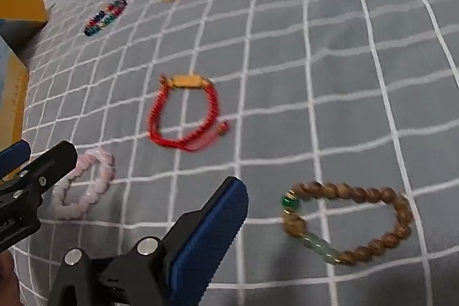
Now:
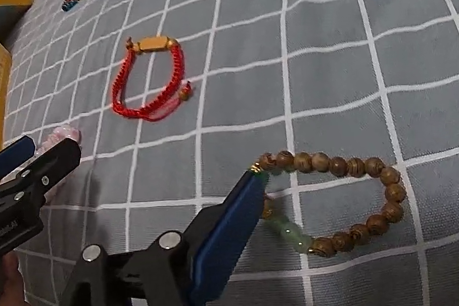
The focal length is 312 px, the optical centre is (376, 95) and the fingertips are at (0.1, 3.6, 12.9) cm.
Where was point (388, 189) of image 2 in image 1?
[399, 212]
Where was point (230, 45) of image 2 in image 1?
[261, 88]
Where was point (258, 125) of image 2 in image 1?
[290, 160]
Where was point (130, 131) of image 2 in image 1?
[167, 159]
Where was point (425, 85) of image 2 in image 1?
[429, 129]
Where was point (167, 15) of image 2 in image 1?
[198, 55]
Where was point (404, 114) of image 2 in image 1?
[412, 152]
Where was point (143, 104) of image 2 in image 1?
[181, 136]
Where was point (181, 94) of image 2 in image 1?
[218, 129]
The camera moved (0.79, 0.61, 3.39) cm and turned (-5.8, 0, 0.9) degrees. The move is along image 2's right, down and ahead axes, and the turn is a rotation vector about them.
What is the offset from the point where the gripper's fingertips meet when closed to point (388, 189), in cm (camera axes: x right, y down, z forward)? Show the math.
Match in image 1: (399, 212)
Lens distortion: too large to triangulate
Estimated depth: about 12.4 cm
Right of the camera: about 0.5 cm
Down from the camera: about 3.9 cm
Offset = (right, down, depth) - fingertips = (0.5, 3.9, 12.4) - (0.1, 3.6, 12.9) = (0.4, 0.3, -0.5) cm
Between the fingers? yes
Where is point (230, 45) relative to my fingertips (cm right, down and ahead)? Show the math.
Match in image 1: (261, 88)
Lens distortion: too large to triangulate
Estimated depth: about 17.2 cm
Right of the camera: about -8.8 cm
Down from the camera: about -3.0 cm
Offset = (right, down, depth) - fingertips = (-8.8, -3.0, 17.2) - (0.1, 3.6, 12.9) = (-8.9, -6.6, 4.3) cm
Between the fingers? no
